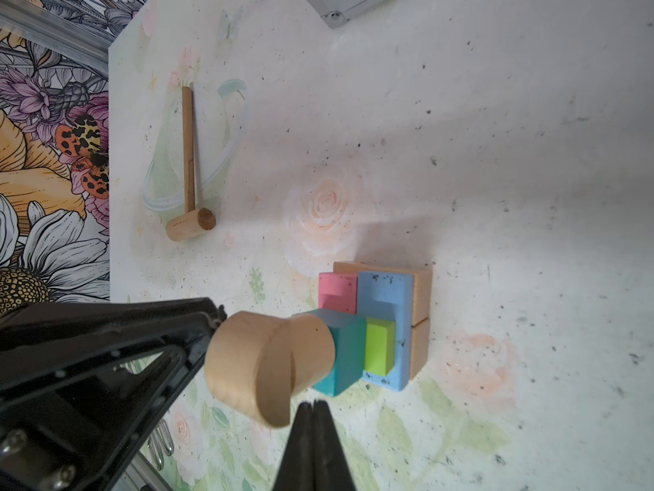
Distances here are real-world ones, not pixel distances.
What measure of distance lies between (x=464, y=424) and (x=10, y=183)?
28.65 inches

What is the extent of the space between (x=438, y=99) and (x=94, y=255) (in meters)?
0.674

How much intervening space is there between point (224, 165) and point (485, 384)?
308 millimetres

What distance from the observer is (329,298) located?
0.176 metres

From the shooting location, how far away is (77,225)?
0.527 metres

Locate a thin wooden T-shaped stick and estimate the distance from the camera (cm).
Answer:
(188, 170), 33.6 cm

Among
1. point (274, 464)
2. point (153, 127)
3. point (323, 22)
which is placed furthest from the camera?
point (153, 127)

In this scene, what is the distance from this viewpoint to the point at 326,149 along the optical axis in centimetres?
23.5

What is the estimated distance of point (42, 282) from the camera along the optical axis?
0.484 meters

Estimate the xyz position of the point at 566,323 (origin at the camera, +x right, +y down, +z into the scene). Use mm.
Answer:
(123, 38, 147)

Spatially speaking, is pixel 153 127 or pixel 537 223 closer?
pixel 537 223

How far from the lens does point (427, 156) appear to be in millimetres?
188

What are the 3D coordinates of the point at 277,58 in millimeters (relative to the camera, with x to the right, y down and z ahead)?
(-49, -166, 270)

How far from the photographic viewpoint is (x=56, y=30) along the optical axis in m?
0.495

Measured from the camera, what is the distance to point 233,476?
300mm

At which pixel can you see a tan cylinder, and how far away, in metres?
[267, 361], 0.088 metres

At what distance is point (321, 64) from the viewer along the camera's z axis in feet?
0.786

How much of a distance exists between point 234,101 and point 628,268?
33.6cm

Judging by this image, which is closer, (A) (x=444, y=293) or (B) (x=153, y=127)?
(A) (x=444, y=293)
